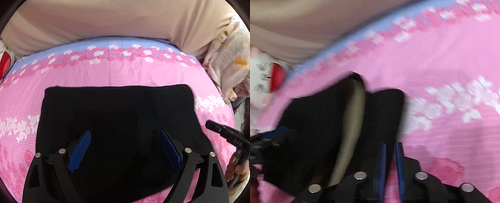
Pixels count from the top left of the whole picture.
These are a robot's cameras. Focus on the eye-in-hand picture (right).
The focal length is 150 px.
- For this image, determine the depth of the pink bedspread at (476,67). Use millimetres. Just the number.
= 166
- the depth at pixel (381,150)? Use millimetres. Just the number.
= 105
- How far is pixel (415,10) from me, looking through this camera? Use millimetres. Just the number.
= 370
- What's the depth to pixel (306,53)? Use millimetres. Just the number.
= 681
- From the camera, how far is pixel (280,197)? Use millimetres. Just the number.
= 227
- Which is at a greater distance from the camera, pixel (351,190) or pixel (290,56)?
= pixel (290,56)
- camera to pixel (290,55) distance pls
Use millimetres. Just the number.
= 709
